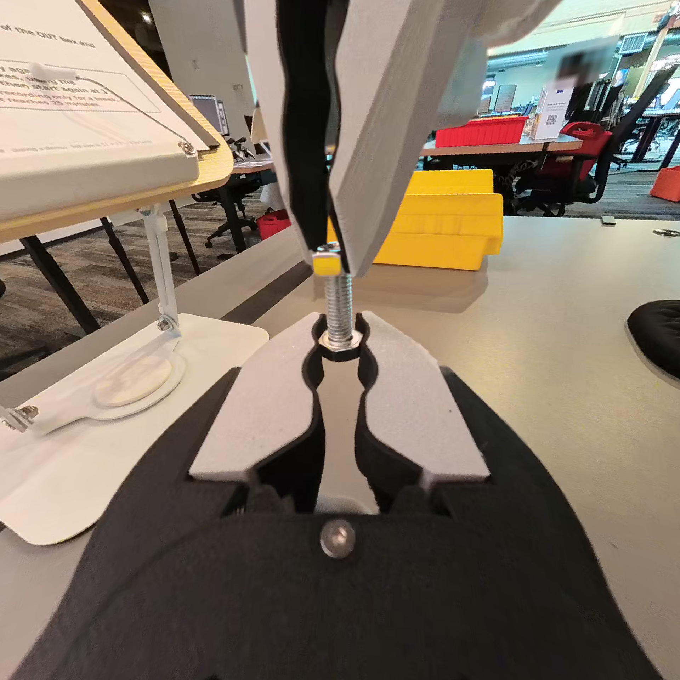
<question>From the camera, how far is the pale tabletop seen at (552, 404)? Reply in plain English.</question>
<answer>The distance between the lens and the pale tabletop seen at (552, 404) is 22.0 cm.</answer>
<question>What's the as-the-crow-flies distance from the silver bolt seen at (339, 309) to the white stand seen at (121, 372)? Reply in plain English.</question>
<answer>Measured in 3D, the distance from the silver bolt seen at (339, 309) to the white stand seen at (121, 372) is 27.0 cm.</answer>
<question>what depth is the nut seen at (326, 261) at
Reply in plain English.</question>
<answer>In this image, the depth of the nut seen at (326, 261) is roughly 8.9 cm.</answer>
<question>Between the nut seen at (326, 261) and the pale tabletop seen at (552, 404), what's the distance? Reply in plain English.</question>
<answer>The 3D distance between the nut seen at (326, 261) and the pale tabletop seen at (552, 404) comes to 22.5 cm.</answer>
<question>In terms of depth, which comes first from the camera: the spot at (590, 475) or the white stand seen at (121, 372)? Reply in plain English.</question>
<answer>In the depth comparison of the spot at (590, 475) and the white stand seen at (121, 372), the closer one is the spot at (590, 475).</answer>
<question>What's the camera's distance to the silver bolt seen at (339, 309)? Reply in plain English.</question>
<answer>The range from the camera to the silver bolt seen at (339, 309) is 10.1 cm.</answer>
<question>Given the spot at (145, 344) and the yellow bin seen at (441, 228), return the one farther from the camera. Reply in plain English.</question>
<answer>Between the spot at (145, 344) and the yellow bin seen at (441, 228), the greater distance from the camera belongs to the yellow bin seen at (441, 228).</answer>
